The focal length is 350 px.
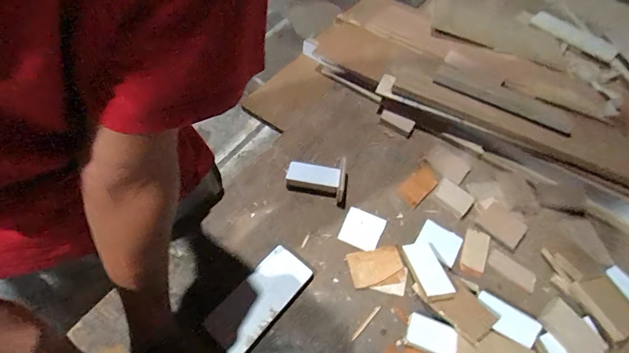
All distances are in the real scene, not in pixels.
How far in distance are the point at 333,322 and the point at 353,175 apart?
28.3cm

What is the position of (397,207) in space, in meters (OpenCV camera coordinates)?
(0.158, 0.059, 0.676)

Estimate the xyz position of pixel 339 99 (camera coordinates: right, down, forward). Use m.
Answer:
(0.059, -0.178, 0.817)

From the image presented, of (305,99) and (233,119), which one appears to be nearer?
(305,99)

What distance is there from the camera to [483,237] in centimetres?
64.6

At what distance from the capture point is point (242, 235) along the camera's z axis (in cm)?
60.9

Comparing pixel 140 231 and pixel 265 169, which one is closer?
pixel 140 231

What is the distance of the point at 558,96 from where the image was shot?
2.723 ft

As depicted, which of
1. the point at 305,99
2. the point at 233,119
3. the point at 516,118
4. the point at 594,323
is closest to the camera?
the point at 594,323

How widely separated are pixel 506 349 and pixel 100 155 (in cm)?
57.3

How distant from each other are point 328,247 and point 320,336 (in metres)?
0.14

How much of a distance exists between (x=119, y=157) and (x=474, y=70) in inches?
32.82

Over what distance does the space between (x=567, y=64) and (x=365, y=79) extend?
1.944ft

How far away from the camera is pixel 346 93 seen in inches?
32.92

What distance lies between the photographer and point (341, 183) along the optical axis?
656mm

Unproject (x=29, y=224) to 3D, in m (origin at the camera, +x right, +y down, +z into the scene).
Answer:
(-0.317, 0.053, 0.393)

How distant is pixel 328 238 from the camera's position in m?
0.62

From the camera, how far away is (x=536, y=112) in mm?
730

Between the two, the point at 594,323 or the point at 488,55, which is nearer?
the point at 594,323

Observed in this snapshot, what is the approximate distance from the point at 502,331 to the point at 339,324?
0.25 m

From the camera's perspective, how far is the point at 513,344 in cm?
52.6

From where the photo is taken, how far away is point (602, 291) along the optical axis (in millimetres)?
573

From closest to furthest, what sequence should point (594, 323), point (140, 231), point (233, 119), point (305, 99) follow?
point (140, 231) < point (594, 323) < point (305, 99) < point (233, 119)
